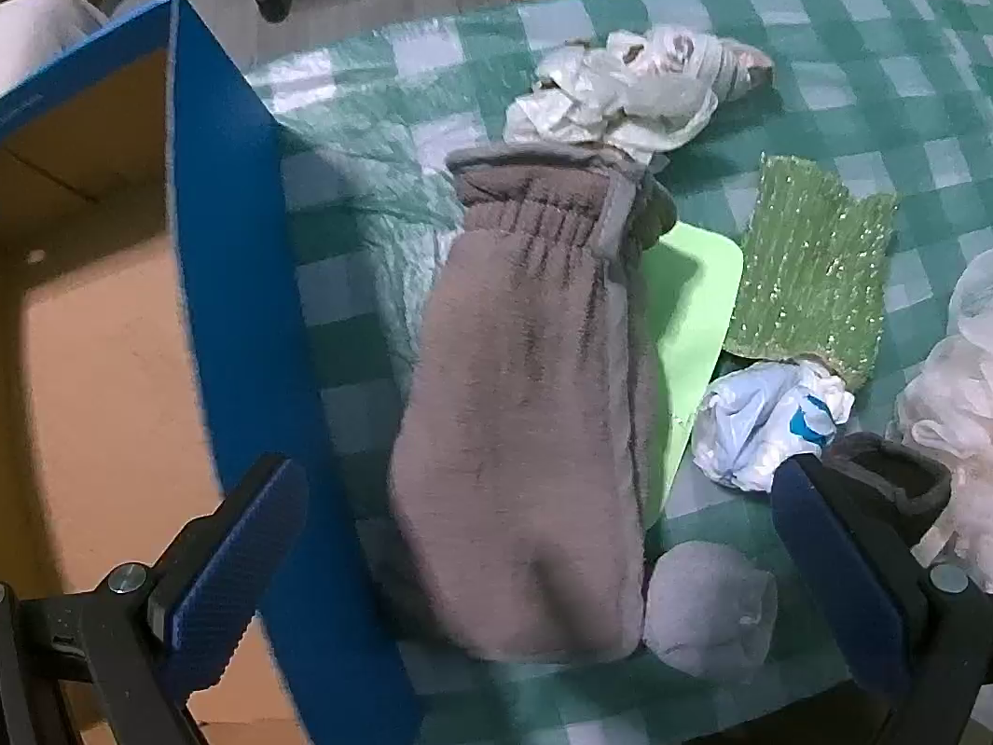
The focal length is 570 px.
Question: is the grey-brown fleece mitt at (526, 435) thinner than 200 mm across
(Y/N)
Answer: Y

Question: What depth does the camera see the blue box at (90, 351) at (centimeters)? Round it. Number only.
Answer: 24

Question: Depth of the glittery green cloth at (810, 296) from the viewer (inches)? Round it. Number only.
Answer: 9

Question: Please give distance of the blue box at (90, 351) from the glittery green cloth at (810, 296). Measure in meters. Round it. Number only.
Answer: 0.36

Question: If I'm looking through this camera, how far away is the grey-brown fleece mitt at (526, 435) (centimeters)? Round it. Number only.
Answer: 20

